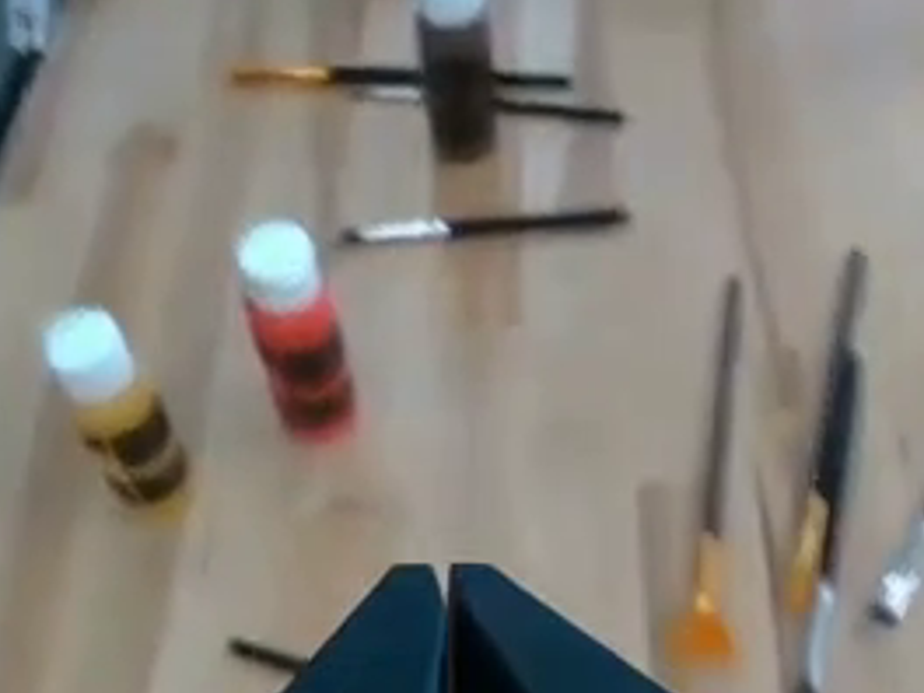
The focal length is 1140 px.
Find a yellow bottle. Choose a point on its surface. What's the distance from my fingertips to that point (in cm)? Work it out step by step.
Where the fingertips would meet: pixel (467, 624), depth ≈ 10.9 cm
Yellow bottle: pixel (127, 432), depth ≈ 40.8 cm
Ahead = object depth - fingertip depth = 40.8 - 10.9 = 29.9 cm
Right of the fingertips ≈ -9.2 cm
Down from the fingertips ≈ -1.8 cm
Total distance = sqrt(ahead^2 + right^2 + down^2) = sqrt(29.9^2 + (-9.2)^2 + (-1.8)^2) = 31.3 cm
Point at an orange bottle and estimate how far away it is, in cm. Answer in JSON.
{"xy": [281, 285], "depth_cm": 39.6}
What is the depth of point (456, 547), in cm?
43.1
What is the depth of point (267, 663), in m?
0.414
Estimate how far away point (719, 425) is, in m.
0.443
